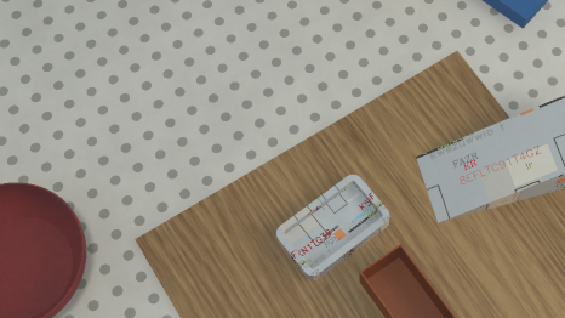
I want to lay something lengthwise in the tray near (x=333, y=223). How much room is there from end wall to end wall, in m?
0.092
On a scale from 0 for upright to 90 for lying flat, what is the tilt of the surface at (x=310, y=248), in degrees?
90
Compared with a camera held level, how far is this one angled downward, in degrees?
67
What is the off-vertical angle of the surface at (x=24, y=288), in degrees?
90
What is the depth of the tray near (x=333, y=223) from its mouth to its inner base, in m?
0.011
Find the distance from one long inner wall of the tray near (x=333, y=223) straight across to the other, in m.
0.050
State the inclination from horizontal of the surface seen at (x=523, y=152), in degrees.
21
